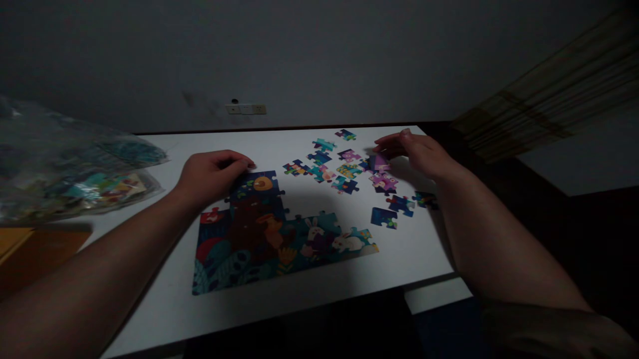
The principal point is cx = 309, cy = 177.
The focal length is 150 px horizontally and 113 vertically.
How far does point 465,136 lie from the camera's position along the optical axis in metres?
1.31

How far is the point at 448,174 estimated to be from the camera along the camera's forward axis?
0.24 meters

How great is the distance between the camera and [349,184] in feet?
1.05

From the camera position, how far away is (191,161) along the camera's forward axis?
0.743ft

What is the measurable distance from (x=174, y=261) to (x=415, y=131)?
2.158 feet

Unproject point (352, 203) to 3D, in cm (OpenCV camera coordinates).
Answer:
(8.3, 6.6, 29.5)

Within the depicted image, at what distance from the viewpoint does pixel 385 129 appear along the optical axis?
47.5cm

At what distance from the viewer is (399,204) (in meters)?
0.30

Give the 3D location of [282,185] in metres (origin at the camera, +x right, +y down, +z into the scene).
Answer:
(-0.053, 0.022, 0.306)

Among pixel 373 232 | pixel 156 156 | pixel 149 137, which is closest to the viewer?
pixel 373 232

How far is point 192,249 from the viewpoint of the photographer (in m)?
0.23

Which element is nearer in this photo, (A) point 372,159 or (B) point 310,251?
(B) point 310,251

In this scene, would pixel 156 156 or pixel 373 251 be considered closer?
pixel 373 251

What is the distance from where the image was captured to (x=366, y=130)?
449 millimetres

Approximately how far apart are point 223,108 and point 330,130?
958mm

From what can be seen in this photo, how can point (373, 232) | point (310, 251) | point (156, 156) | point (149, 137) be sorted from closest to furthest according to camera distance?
1. point (310, 251)
2. point (373, 232)
3. point (156, 156)
4. point (149, 137)

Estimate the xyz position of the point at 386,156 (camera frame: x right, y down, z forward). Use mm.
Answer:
(170, -60, 341)

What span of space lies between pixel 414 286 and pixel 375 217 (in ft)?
1.33

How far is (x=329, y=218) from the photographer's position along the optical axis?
27.2 cm

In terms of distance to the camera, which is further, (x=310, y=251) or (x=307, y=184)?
(x=307, y=184)

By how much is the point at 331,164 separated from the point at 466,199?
0.778 feet

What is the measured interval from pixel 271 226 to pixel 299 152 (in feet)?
0.70

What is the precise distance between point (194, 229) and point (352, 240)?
0.25 meters
